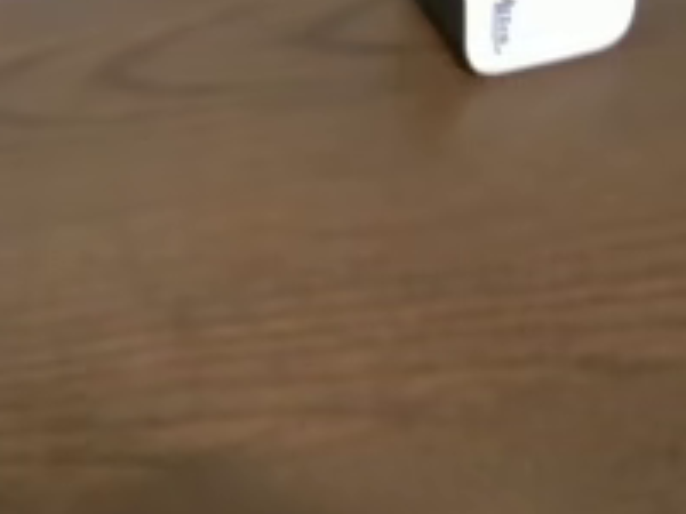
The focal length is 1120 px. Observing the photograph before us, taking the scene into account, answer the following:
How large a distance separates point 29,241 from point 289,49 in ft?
0.605

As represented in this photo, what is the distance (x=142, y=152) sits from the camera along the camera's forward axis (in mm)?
545

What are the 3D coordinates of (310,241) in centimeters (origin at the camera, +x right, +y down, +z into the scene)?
(-1.7, -0.7, 50.7)

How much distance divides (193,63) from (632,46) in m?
0.222

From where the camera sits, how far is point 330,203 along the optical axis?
522mm

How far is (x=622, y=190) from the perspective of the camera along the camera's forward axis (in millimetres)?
532

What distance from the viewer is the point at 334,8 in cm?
62.6

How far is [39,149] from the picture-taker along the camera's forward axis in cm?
54.6

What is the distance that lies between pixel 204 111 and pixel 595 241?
0.641ft

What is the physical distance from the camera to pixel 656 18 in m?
0.619

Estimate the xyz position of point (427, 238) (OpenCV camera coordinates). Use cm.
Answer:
(3.4, -0.9, 50.9)

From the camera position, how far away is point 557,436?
442mm

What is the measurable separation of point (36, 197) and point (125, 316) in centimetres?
9.1

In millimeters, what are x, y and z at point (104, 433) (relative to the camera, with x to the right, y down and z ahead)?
(-94, 70, 433)

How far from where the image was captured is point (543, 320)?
0.480 meters

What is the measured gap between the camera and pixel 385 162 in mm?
541
